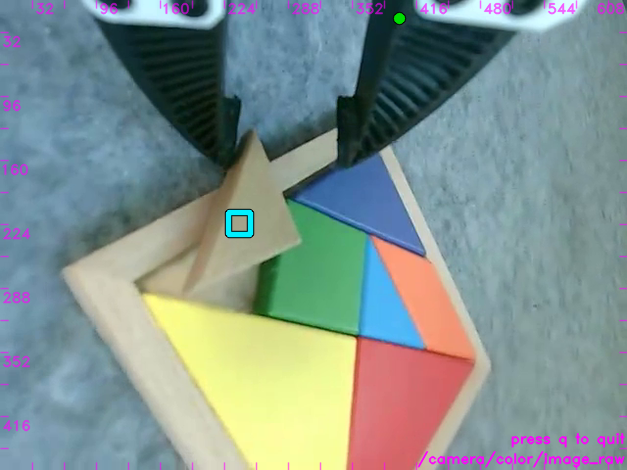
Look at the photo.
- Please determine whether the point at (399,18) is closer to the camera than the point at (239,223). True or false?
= True.
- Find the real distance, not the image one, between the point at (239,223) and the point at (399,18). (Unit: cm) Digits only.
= 5.8
